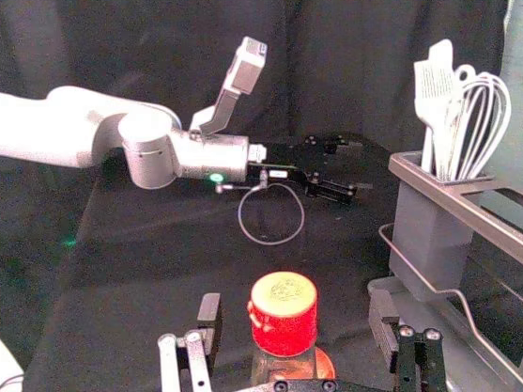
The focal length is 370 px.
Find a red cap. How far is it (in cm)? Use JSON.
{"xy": [283, 305], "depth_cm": 15.4}
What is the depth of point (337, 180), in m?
0.668
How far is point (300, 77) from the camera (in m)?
0.855
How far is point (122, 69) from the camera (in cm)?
77.1
